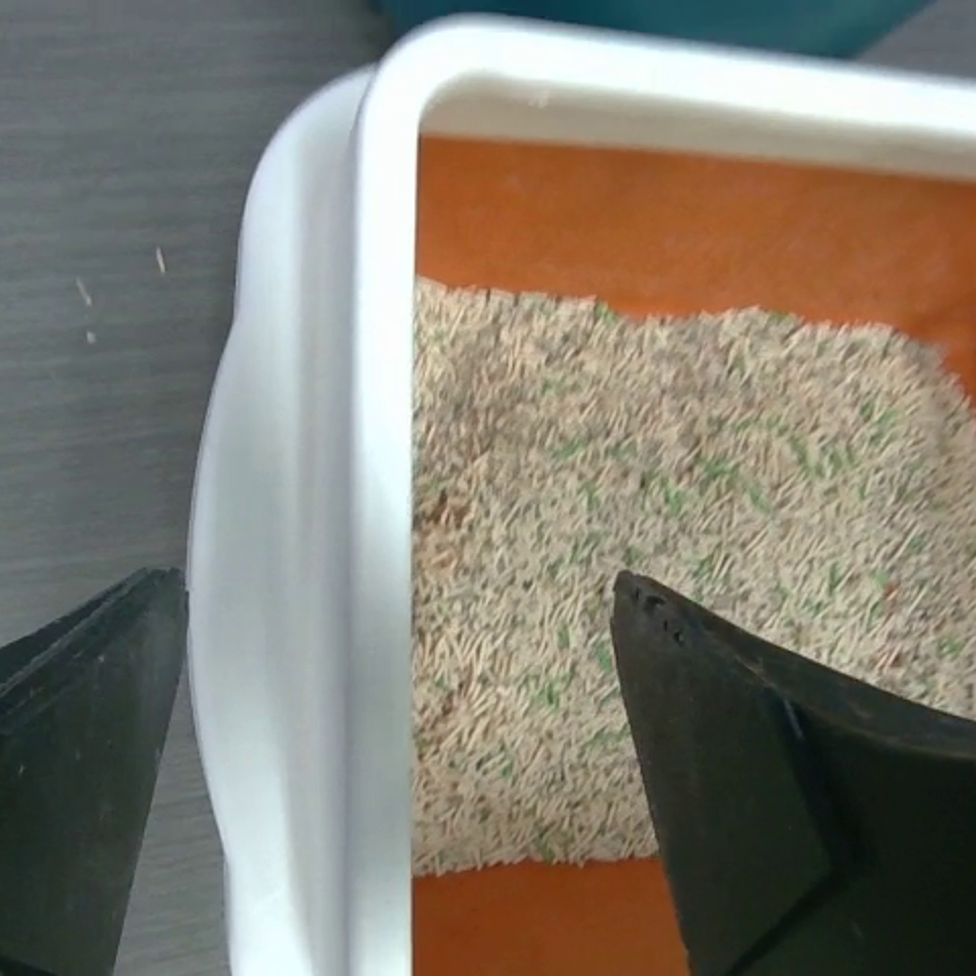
Q1. how far left-right is the teal bin at (832,29) relative to the hand
Tell me briefly.
A1. From here, 5 inches right.

Q2. Along the direction of approach, how far does the teal bin at (832,29) lie ahead of the tips? Tell me briefly.
A2. 6 inches from the fingertips.

